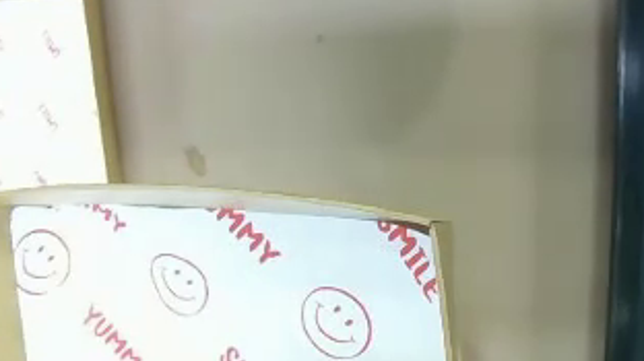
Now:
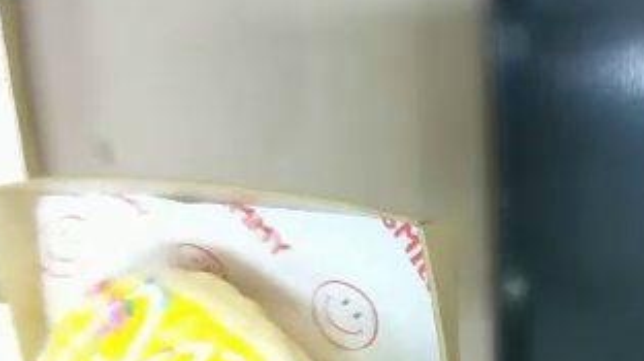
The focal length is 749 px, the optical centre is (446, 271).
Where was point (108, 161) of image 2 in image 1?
[197, 172]
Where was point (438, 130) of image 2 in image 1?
[550, 154]
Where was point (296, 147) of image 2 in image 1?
[401, 164]
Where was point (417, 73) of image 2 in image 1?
[533, 95]
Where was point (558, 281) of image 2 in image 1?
out of view
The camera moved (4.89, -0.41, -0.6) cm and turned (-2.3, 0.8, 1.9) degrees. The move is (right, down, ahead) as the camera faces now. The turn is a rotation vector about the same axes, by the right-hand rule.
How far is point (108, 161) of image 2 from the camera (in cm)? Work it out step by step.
Same point in image 1: (197, 172)
Lens distortion: too large to triangulate
Depth ~ 39.9 cm
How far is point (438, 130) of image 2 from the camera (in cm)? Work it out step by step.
Same point in image 1: (550, 154)
Lens distortion: small
Corrected for the turn = (550, 154) rotated by (2.3, -0.8, -1.9) degrees = (536, 120)
Shift in x = 536 - 438 = 98 px
Pixels from centre = 536 - 446 = 90 px
Depth = (focal length * move right - pixels from centre * move ahead) / shift = (749 * 4.89 - 90 * (-0.6)) / 98 = (3662.61 - (-54)) / 98 = 3716.61 / 98 = 37.9 cm
